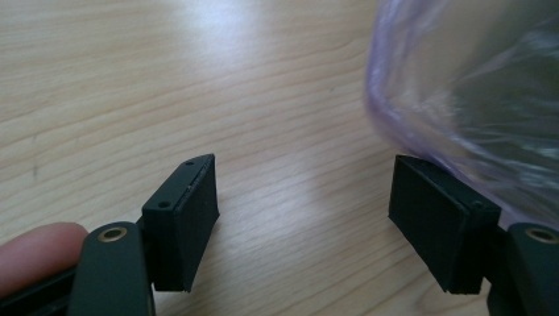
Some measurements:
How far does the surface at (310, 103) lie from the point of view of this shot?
14.6 cm.
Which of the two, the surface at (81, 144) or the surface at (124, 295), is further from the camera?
The surface at (81, 144).
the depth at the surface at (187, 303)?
9.7 cm.
